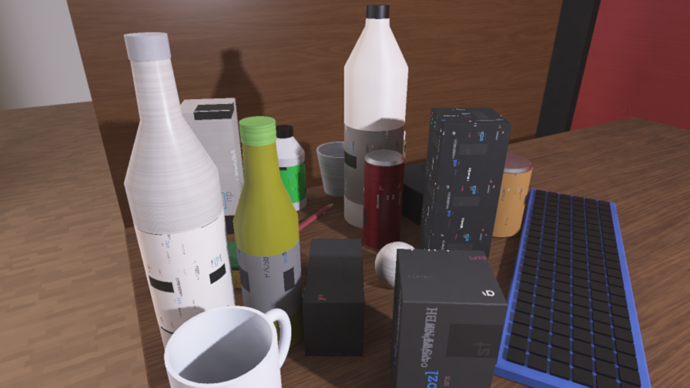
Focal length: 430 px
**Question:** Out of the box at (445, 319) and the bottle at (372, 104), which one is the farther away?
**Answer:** the bottle

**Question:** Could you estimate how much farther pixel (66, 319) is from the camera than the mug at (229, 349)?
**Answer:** about 1122 millimetres

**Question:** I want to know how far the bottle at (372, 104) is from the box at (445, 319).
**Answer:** about 335 millimetres

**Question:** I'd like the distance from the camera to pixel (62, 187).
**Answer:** about 2464 millimetres

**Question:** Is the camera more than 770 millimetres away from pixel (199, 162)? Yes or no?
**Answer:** no

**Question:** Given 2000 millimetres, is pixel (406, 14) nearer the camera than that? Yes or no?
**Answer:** yes

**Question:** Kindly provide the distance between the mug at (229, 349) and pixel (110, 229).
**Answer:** about 1960 millimetres

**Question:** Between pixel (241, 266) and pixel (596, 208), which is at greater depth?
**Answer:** pixel (596, 208)

